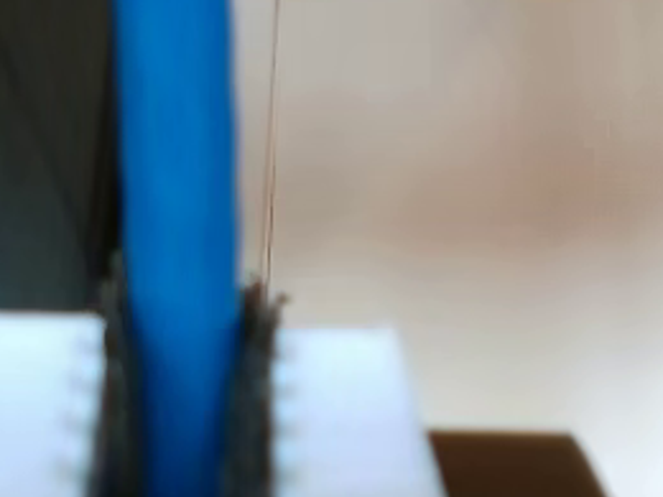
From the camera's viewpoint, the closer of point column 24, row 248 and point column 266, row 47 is point column 24, row 248.
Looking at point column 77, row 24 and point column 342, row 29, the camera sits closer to point column 77, row 24.
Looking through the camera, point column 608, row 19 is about 6.8 ft away.
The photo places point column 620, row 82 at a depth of 6.7 ft.
